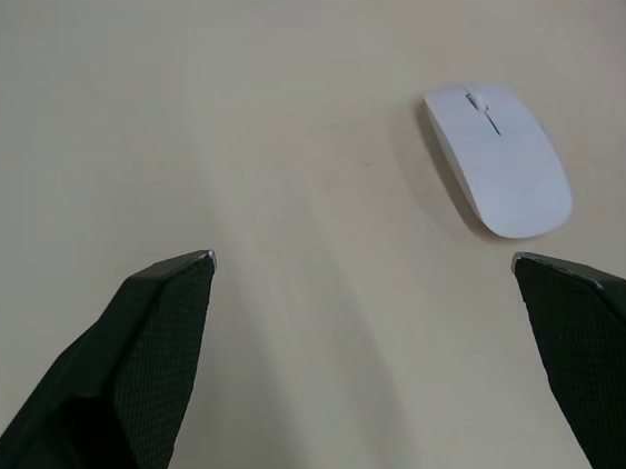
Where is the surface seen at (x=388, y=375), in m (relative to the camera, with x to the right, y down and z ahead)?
(0.033, 0.060, 0.189)

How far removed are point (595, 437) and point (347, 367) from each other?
0.419ft

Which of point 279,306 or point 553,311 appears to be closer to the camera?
point 553,311

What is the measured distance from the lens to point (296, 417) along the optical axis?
0.590 feet

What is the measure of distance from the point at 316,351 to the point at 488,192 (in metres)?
0.123

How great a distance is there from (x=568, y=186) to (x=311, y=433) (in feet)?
0.603

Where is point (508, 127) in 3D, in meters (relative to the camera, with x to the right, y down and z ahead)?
(0.112, -0.062, 0.246)

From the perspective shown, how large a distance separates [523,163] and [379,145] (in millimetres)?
81

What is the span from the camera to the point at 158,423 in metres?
0.069

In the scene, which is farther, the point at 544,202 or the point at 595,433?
the point at 544,202

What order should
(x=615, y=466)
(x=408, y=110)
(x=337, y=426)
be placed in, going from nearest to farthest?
(x=615, y=466), (x=337, y=426), (x=408, y=110)

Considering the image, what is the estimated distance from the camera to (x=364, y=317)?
20.5 centimetres

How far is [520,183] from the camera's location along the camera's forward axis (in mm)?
231

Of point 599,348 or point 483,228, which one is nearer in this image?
point 599,348

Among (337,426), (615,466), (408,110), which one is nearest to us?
(615,466)

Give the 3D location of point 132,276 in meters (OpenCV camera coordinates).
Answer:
(-0.032, 0.007, 0.078)

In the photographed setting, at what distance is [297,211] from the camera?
238 millimetres

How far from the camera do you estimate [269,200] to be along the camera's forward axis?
9.53 inches

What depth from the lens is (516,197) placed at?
229 millimetres

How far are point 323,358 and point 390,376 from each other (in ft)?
0.099

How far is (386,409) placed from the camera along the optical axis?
0.596ft

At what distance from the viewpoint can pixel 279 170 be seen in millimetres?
254

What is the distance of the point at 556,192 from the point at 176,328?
220mm
